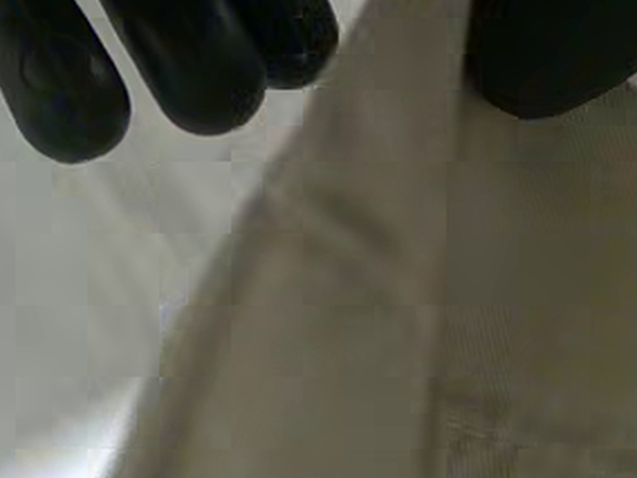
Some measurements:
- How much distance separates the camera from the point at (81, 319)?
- 21.8 inches
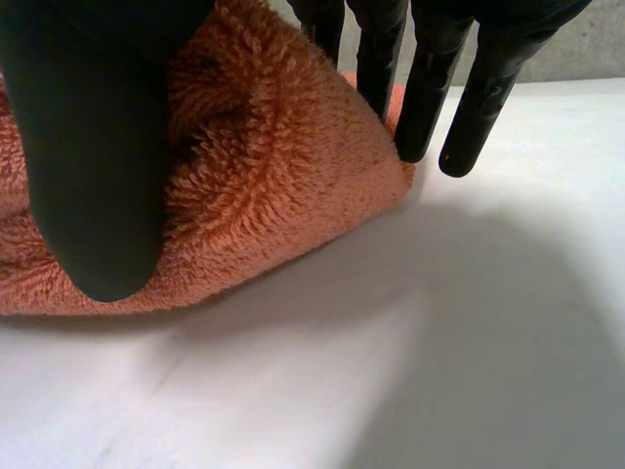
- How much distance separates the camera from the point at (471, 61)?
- 22.6 inches
